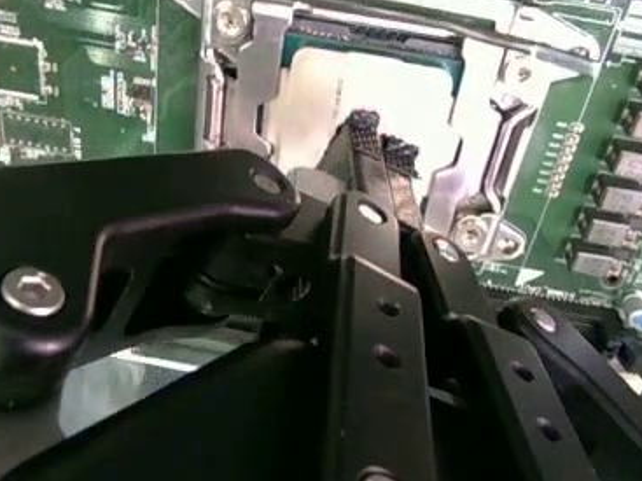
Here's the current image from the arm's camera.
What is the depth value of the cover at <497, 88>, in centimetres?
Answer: Approximately 16.5cm
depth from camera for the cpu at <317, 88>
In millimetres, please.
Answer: Approximately 165mm
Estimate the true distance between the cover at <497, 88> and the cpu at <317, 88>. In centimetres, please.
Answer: Approximately 4.3cm
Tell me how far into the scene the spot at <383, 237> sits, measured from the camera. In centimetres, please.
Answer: Approximately 11.6cm
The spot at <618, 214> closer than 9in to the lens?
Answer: Yes
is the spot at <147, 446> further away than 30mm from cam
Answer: Yes
